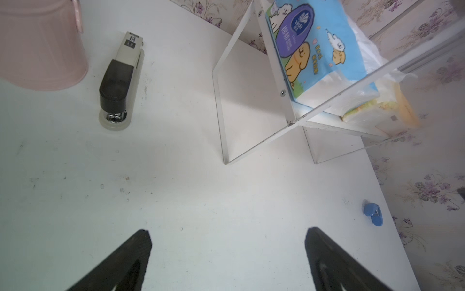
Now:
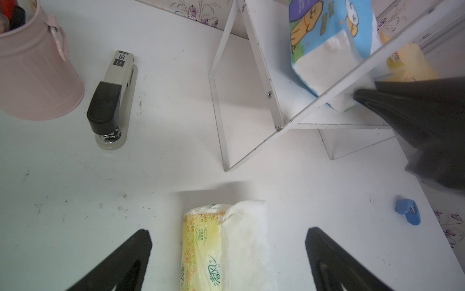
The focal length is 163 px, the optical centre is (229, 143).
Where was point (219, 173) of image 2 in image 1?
[219, 166]
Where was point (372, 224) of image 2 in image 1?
[345, 223]
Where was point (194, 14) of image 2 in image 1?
[200, 11]
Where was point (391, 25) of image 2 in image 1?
hidden
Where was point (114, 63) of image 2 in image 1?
[125, 44]
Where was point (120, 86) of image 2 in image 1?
[132, 67]
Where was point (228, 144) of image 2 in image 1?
[228, 139]
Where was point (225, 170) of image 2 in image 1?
[225, 163]
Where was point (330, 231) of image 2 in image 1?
hidden
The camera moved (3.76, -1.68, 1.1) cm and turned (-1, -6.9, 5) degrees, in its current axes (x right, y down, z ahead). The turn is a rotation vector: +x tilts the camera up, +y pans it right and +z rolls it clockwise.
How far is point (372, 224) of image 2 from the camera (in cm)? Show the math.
Match in image 1: (345, 223)
Lens distortion: small, but non-square pixels can throw off triangulation
Depth by eye ≈ 37.3 cm
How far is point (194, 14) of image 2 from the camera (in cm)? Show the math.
Match in image 1: (200, 11)
Lens distortion: small, but non-square pixels can throw off triangulation
Depth by eye ≈ 43.1 cm
